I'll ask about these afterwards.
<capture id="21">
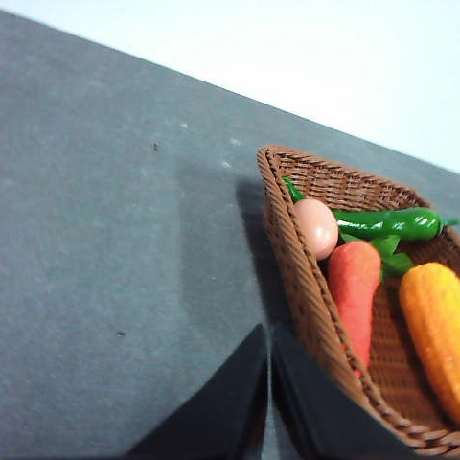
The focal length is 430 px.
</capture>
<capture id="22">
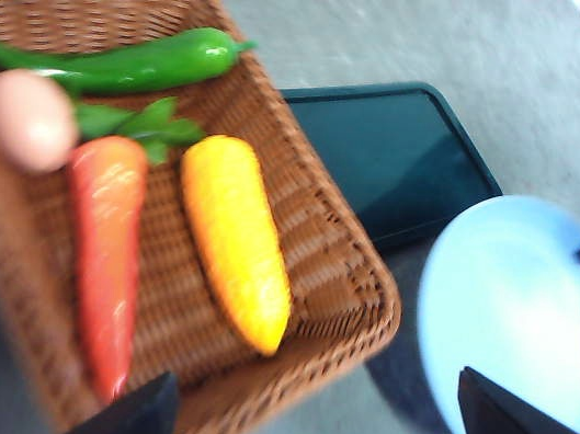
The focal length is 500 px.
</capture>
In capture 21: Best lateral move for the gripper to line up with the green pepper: right.
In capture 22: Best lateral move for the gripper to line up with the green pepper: left.
